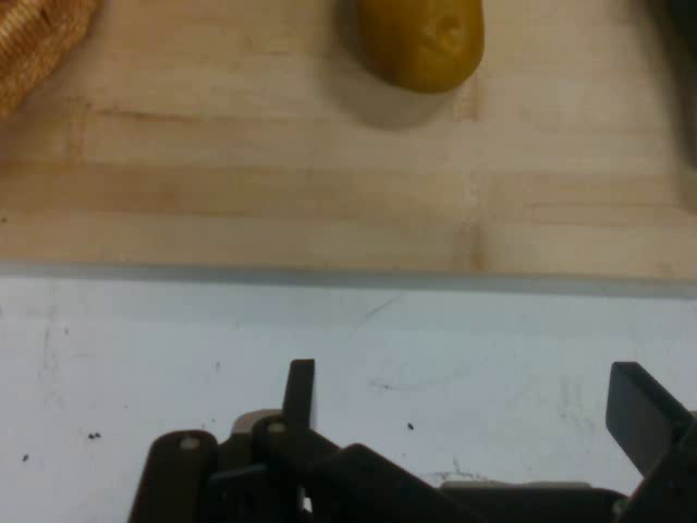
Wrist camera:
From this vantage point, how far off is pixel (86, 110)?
I'd say 31.9 centimetres.
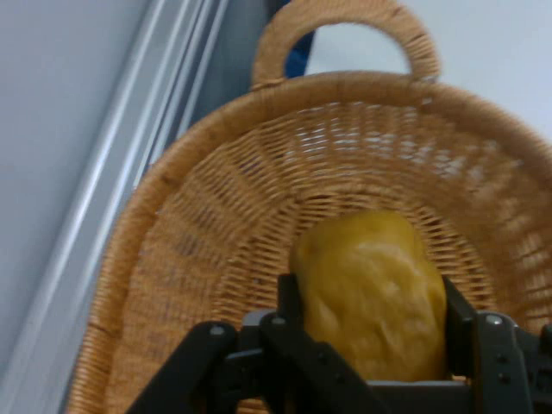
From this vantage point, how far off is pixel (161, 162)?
I'd say 31.6 centimetres.
